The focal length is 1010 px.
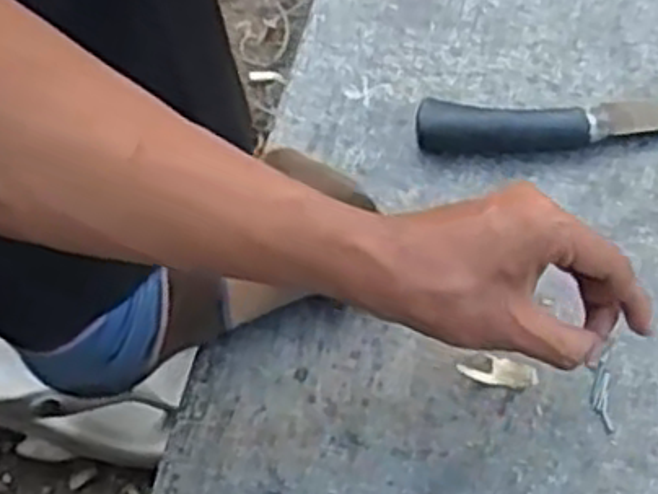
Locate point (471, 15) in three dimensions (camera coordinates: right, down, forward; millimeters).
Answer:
(97, -157, 675)

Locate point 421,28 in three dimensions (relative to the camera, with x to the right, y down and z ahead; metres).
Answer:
(0.063, -0.147, 0.676)

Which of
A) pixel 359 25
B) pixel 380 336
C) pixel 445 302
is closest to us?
pixel 445 302

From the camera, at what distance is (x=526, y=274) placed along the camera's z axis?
0.431 m

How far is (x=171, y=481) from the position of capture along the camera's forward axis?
54.6cm

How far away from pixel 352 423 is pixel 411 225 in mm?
153

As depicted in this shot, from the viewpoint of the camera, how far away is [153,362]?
58.9 centimetres

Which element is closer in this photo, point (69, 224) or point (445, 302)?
point (69, 224)

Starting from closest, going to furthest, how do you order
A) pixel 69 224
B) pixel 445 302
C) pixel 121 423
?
1. pixel 69 224
2. pixel 445 302
3. pixel 121 423

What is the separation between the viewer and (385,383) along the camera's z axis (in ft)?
1.829

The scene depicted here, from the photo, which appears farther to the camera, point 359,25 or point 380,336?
point 359,25

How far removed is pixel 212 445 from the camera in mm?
554

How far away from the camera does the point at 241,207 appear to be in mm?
396

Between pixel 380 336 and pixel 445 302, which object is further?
pixel 380 336

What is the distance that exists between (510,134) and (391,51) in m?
0.107

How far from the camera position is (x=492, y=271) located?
1.410 ft

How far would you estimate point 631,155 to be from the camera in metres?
0.610

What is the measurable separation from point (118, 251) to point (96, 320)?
149mm

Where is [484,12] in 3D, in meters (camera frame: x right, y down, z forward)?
(0.106, -0.160, 0.675)

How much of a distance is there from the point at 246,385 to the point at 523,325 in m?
0.185

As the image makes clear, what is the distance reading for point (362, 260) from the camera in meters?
0.421

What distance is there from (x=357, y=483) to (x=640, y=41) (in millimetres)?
346

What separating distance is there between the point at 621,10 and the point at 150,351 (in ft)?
1.230
